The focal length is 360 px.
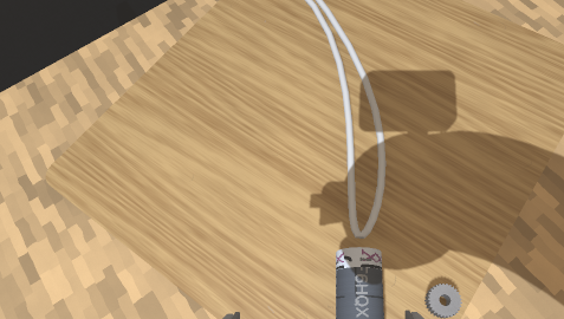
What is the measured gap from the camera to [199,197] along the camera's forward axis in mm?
313

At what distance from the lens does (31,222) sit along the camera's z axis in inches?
12.88

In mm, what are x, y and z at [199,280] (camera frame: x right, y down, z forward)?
(-63, 95, 279)

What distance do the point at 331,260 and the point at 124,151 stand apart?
8.21 inches

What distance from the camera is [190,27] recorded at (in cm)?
40.5

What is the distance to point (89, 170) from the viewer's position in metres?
0.342

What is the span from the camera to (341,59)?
35.1cm

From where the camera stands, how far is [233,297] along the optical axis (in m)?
0.269

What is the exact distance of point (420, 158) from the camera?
0.976ft

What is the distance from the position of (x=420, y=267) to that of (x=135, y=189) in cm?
24.4

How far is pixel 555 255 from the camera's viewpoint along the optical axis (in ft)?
0.801

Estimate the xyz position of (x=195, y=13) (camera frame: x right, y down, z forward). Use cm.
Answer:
(-8.6, -14.7, 41.4)
